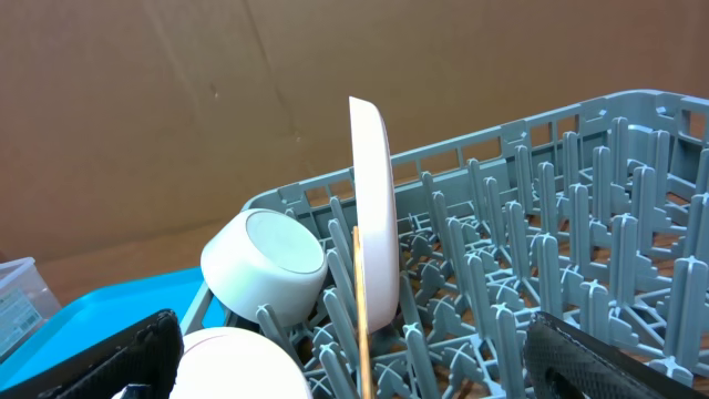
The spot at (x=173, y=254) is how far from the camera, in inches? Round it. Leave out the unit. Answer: 25
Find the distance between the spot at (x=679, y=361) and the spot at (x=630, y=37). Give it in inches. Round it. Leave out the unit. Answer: 18
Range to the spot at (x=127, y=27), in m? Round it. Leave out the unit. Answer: 0.55
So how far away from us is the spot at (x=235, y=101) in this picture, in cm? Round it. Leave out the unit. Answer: 59
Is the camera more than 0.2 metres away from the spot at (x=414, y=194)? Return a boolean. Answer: True
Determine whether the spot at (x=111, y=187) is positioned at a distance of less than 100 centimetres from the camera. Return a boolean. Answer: True
